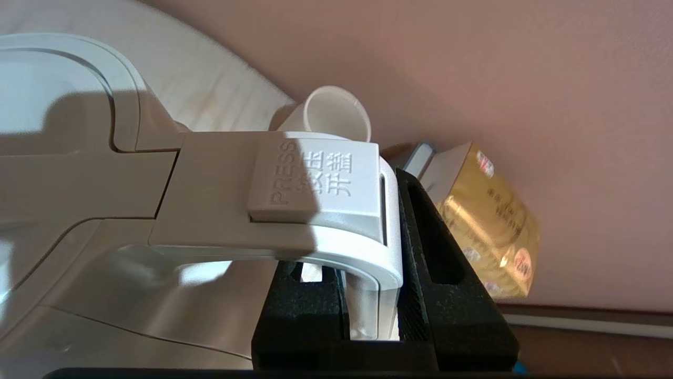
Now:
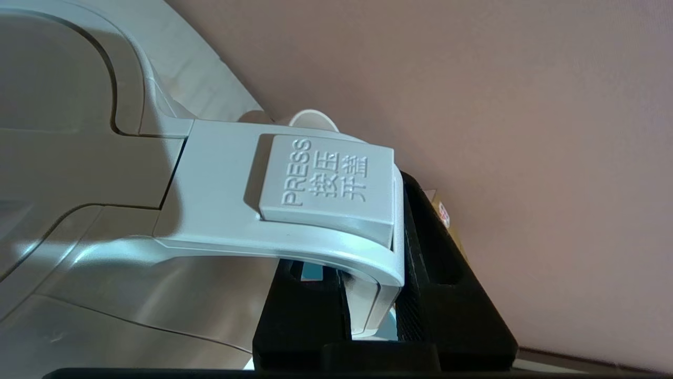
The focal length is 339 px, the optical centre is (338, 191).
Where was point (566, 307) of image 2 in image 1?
out of view
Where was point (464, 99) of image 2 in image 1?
[472, 38]
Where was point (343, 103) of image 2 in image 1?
[361, 77]
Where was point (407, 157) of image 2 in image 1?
[435, 116]
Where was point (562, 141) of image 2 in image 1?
[594, 52]
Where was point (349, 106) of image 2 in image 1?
[367, 78]
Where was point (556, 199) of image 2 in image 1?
[612, 121]
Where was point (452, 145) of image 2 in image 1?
[476, 89]
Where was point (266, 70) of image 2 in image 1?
[287, 65]
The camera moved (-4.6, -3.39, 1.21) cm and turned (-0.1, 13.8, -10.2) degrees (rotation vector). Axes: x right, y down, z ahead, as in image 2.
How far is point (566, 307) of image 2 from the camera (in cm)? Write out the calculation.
Same point in image 1: out of view, so can't triangulate
Depth by eye: about 49.6 cm
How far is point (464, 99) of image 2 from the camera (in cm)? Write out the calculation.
Same point in image 1: (472, 38)
Lens distortion: small
Without the rotation = (472, 38) rotated by (0.1, -13.8, 10.2) degrees = (407, 65)
Parallax in x = 407 - 464 = -57 px
Pixels from centre = 407 - 338 = 69 px
Depth = (focal length * move right - pixels from centre * move ahead) / parallax = (339 * (-4.6) - 69 * 1.21) / (-57) = (-1559.4 - 83.49) / (-57) = -1642.89 / (-57) = 28.8 cm
